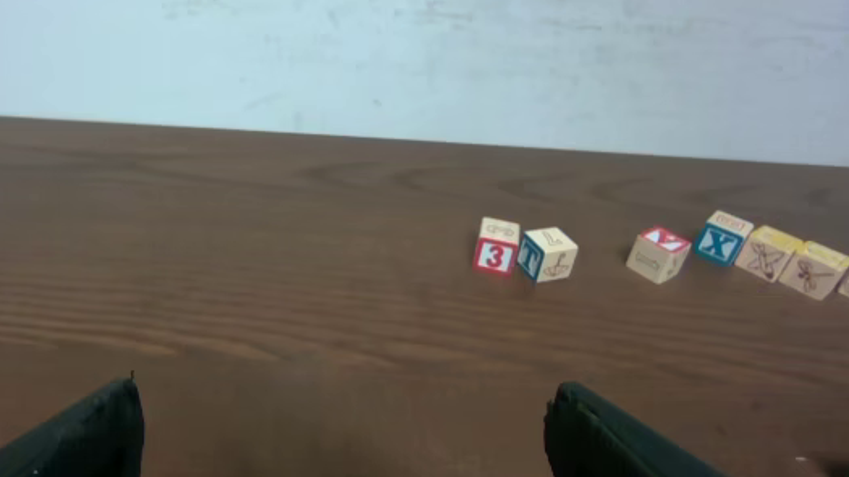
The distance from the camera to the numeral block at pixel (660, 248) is 39.7cm.
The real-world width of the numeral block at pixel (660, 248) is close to 3.9cm.
